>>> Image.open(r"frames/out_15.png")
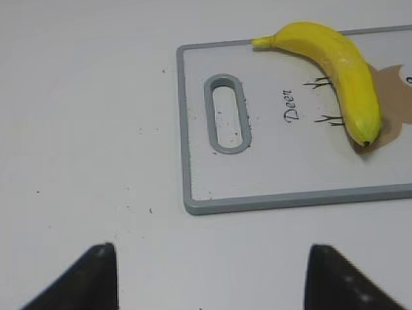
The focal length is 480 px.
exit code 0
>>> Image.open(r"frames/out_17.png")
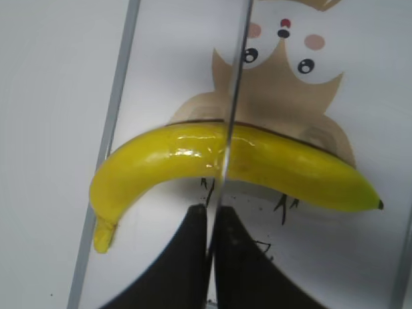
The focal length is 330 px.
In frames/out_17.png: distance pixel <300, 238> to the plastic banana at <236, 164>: 8 centimeters
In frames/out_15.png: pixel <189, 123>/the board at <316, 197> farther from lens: Pixel <189, 123>
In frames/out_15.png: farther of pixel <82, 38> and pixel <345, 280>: Pixel <82, 38>
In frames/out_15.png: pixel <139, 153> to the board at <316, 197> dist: 17 centimeters
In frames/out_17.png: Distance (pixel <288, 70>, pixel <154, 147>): 10 centimeters
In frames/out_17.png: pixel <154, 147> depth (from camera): 20 centimeters
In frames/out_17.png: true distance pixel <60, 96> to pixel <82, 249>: 11 centimeters
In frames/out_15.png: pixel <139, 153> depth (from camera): 46 centimeters
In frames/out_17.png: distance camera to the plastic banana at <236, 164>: 20 centimeters
